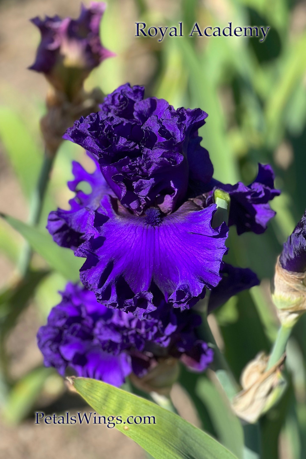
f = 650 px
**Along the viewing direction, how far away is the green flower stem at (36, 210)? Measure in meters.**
roughly 0.564 m

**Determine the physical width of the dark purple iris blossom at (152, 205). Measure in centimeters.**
roughly 12.4 cm

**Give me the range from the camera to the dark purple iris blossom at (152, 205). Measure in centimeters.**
roughly 36.6 cm

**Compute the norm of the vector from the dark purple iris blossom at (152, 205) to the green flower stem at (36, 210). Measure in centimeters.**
roughly 22.2 cm

